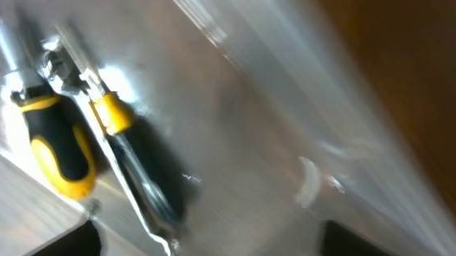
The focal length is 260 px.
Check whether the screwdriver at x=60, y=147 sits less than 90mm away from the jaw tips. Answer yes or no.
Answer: No
